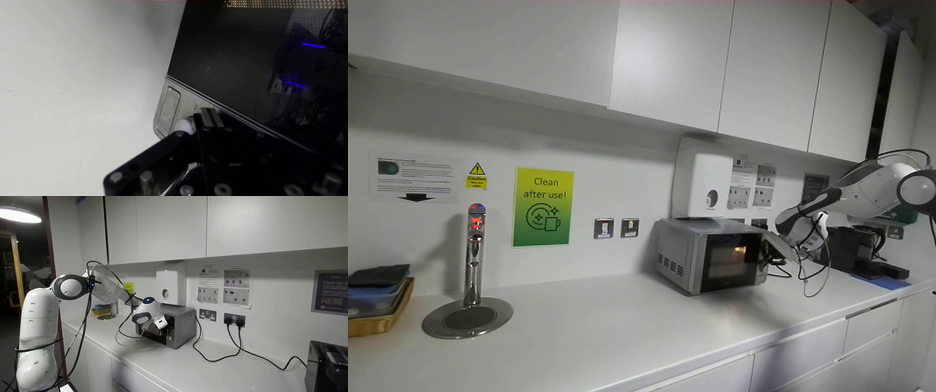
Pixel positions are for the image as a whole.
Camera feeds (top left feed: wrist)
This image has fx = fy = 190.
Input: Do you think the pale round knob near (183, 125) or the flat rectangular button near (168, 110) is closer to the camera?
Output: The pale round knob.
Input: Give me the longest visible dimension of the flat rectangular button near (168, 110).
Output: ~5.8cm.
